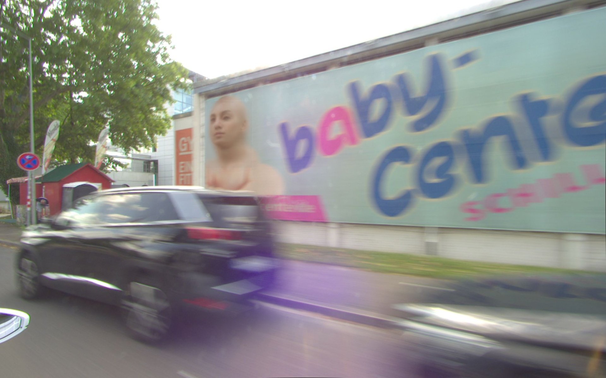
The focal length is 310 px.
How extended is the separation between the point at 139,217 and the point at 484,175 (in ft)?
32.1

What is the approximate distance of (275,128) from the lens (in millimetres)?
13965

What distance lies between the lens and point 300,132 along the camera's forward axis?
1331cm

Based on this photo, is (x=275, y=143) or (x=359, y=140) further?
(x=275, y=143)

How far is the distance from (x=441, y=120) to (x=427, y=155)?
1192 mm

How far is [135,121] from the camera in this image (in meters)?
21.7

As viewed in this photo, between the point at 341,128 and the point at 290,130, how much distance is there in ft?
8.04

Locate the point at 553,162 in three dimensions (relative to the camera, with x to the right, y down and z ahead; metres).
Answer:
(7.14, -0.90, 8.86)

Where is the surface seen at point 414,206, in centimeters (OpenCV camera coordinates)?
(388, 40, 1079)

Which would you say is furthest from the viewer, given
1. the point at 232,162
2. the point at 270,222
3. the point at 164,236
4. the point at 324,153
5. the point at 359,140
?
the point at 232,162

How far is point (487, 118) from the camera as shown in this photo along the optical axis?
9.68m

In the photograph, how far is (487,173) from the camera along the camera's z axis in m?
9.70

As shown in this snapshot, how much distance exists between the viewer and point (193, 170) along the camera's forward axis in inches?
775

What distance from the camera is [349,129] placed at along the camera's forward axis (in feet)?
39.7

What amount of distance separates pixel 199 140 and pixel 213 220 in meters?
14.2

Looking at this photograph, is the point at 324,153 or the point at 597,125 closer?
the point at 597,125

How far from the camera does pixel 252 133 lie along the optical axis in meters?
14.7

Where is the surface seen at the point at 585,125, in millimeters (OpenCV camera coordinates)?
(7762, -1841, 8509)

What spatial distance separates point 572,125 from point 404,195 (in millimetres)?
4946

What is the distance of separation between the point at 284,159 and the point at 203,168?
514 cm

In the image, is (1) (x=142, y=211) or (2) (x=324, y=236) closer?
(1) (x=142, y=211)

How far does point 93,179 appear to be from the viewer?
1715 centimetres

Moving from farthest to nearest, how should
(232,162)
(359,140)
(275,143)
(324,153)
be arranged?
(232,162) → (275,143) → (324,153) → (359,140)
